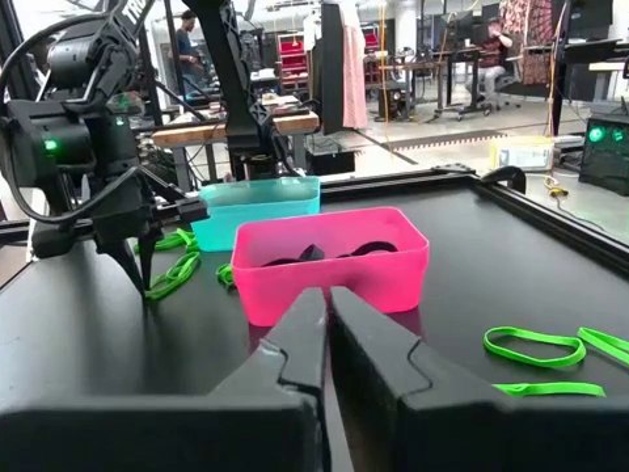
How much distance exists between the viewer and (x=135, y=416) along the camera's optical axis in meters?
0.033

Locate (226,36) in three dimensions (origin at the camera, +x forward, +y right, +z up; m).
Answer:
(0.596, -0.127, 0.285)

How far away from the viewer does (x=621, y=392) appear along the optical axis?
1.047ft

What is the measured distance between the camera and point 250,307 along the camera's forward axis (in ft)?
1.336

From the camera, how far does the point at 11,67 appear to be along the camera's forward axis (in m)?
0.347

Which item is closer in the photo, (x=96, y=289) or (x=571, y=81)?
(x=96, y=289)

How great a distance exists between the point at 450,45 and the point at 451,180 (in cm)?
357.9

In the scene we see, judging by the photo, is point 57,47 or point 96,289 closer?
point 57,47

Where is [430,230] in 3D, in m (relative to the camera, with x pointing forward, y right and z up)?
(0.632, 0.166, 0.009)

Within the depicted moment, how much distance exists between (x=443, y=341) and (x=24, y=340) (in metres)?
0.432

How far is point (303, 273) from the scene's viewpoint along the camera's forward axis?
1.290 ft

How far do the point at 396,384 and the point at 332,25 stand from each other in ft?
5.272

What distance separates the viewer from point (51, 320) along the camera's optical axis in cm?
47.1

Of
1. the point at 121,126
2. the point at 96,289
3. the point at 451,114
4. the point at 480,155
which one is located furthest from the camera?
the point at 451,114

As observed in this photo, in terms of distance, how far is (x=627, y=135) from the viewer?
2.653 metres

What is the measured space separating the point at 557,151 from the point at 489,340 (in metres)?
3.410

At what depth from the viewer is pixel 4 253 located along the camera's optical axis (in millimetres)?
680

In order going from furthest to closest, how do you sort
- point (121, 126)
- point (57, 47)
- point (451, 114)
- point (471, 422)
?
point (451, 114) > point (121, 126) > point (57, 47) > point (471, 422)

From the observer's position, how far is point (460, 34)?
383.7cm

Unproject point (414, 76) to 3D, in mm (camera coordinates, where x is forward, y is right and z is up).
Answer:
(4262, 975, 1566)

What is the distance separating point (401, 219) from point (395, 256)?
0.113 meters

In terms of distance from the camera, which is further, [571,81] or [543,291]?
[571,81]

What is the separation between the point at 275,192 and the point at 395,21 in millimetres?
3800
